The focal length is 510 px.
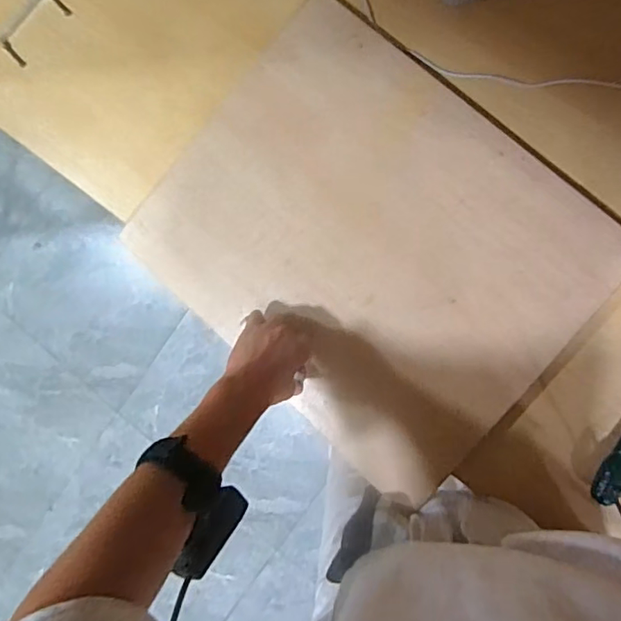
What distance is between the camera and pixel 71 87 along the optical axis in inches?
27.72

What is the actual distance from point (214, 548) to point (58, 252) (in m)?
1.356

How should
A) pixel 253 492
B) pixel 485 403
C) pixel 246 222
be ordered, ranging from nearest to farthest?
pixel 485 403, pixel 246 222, pixel 253 492

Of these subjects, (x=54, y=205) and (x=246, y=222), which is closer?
(x=246, y=222)

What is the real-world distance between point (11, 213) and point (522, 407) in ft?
5.146

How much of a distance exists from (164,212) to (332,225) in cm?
21.8

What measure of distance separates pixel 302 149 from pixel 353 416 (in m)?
0.323

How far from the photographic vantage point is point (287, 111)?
606 millimetres

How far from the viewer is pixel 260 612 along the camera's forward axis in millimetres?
1472

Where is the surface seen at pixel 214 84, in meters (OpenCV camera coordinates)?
(-0.118, -0.284, 0.631)

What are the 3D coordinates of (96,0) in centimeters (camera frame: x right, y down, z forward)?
(-28.4, -42.0, 68.7)

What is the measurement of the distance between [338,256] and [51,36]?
504 mm

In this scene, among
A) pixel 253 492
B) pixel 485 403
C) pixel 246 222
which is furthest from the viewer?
pixel 253 492

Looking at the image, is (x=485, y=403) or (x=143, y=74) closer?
(x=485, y=403)

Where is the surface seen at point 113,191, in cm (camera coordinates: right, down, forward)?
(-25.2, -15.9, 69.1)

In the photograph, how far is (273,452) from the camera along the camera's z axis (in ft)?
4.798

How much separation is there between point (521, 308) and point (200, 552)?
38.9 cm

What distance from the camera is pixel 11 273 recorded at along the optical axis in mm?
1607

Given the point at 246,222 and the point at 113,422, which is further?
the point at 113,422

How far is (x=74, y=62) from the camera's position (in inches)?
27.63

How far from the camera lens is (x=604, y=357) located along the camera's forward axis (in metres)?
0.539

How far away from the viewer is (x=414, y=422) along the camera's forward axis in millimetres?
589

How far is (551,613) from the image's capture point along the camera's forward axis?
265 millimetres
